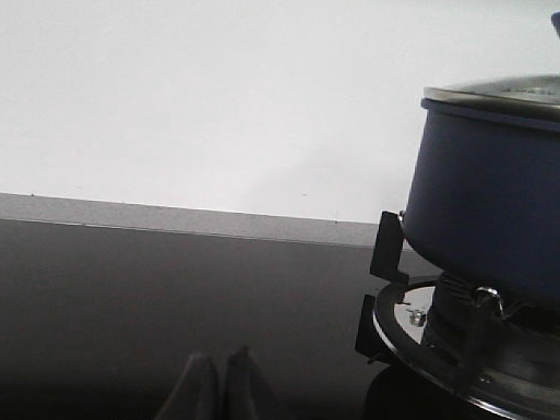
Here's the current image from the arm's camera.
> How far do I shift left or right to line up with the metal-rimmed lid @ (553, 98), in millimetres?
Right 149 mm
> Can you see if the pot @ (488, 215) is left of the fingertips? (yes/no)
No
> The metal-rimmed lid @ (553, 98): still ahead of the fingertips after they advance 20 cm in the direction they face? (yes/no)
No
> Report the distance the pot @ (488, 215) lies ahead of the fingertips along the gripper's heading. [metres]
About 0.154 m
